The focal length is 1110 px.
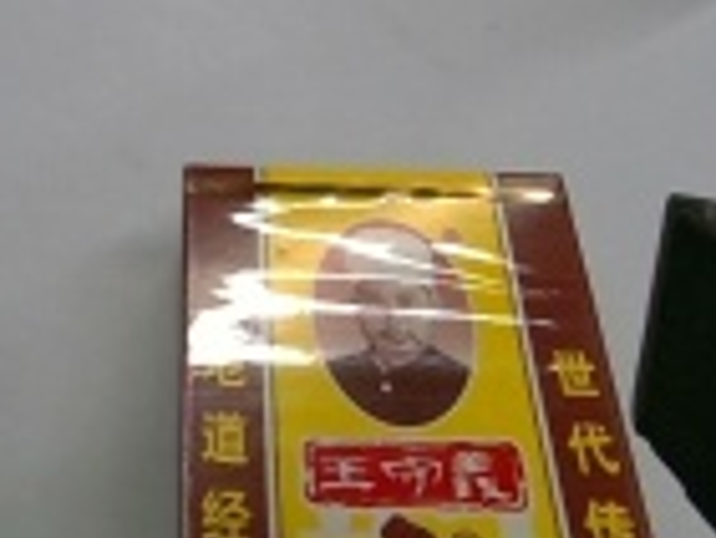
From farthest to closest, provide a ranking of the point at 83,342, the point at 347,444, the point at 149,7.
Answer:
1. the point at 149,7
2. the point at 83,342
3. the point at 347,444

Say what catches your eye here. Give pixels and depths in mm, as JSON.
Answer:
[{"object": "box", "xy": [429, 499], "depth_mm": 145}]

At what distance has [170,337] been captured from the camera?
181mm

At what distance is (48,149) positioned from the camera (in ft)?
0.648

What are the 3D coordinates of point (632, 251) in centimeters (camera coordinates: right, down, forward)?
(4.6, -0.4, 20.8)

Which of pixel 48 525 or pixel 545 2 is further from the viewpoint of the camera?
pixel 545 2

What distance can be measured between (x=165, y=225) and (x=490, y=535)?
0.264 feet

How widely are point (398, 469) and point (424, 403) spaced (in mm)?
10

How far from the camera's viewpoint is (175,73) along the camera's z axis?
0.213 metres

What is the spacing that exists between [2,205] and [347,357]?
7.4cm

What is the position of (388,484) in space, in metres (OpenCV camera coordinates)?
(0.003, 0.027, 0.145)

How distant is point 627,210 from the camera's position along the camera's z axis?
21.2 centimetres

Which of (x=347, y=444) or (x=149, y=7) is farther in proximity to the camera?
(x=149, y=7)

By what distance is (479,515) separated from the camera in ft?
0.475

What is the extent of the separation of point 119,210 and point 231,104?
0.109 ft

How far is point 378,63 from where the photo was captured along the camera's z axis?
0.223 metres

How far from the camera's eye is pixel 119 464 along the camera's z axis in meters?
0.168

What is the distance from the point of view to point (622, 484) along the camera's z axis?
5.93 inches
